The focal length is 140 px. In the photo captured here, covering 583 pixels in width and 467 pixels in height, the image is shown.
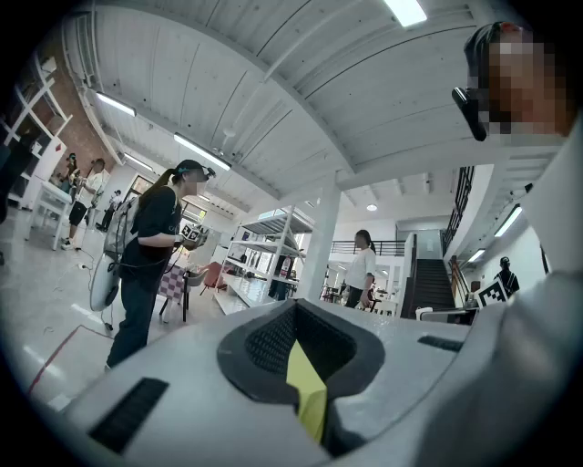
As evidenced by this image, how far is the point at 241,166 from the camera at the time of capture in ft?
9.170

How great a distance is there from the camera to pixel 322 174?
7.972ft

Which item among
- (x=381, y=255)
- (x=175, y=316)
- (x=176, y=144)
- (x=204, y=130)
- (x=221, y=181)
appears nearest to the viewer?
(x=175, y=316)

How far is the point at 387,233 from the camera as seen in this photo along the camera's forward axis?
6.676 m

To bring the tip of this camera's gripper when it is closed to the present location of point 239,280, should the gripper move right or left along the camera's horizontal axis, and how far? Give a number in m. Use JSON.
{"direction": "left", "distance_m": 1.217}

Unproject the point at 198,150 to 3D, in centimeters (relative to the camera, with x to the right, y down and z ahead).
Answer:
(-167.2, -145.3, 195.0)

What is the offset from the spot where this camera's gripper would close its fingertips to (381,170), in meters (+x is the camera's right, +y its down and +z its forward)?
(1.207, -0.905, 1.504)

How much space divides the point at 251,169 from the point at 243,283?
8.174 ft

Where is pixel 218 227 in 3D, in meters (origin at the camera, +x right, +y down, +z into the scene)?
(-3.191, -0.192, 5.496)

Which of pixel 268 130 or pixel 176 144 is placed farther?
pixel 176 144

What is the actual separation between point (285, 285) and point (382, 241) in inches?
246.41

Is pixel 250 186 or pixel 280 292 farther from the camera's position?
pixel 250 186

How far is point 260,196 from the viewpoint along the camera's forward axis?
3.945 metres

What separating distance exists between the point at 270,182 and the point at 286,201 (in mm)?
592

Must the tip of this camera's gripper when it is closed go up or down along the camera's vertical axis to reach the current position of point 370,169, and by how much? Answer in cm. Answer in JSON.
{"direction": "up", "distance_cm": 96.3}

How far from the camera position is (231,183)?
12.034ft

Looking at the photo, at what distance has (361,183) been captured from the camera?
197.4 centimetres

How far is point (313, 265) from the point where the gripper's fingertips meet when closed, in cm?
171.1

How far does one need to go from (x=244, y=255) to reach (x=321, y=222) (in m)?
5.599

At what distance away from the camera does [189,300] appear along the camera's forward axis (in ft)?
7.172

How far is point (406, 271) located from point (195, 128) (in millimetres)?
5145

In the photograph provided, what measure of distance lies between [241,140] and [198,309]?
3.125 metres

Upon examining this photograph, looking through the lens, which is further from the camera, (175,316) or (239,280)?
(239,280)

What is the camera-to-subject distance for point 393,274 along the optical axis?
5.633 metres

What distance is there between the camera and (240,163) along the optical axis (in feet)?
8.958

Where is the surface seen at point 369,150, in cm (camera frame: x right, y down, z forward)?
(108.7, -116.5, 164.3)

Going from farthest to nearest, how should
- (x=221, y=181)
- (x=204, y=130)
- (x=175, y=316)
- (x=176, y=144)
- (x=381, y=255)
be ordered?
(x=381, y=255) > (x=221, y=181) > (x=176, y=144) > (x=204, y=130) > (x=175, y=316)
